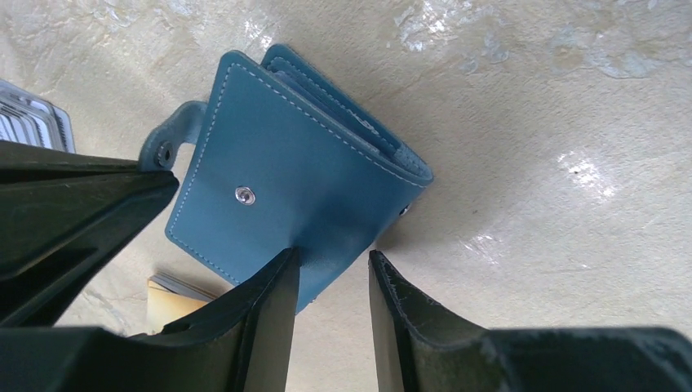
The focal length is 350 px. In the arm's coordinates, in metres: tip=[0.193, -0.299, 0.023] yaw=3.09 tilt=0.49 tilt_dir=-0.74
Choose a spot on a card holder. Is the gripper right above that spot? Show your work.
Card holder: pixel (303, 179)
Where the gripper would land: (332, 256)
Offset right in the image ≈ -0.009 m
Offset up in the image ≈ 0.037 m
Image right, in the arm's axes = (cos(yaw), sin(yaw)) = (cos(3.09), sin(3.09)) = (-0.999, 0.052)
Image up, in the arm's axes = (-sin(yaw), cos(yaw)) = (-0.052, -0.999)
Move = offset right · image right + offset up · image up = -0.009 · (-0.999, 0.052) + 0.037 · (-0.052, -0.999) = (0.007, -0.037) m
Goal = tip + move = (0.193, -0.299) + (0.007, -0.037) = (0.200, -0.336) m
Distance to move = √(0.007² + (-0.037)²) = 0.038 m
Lined up (within 0.02 m)? 0.038 ≥ 0.02, so no
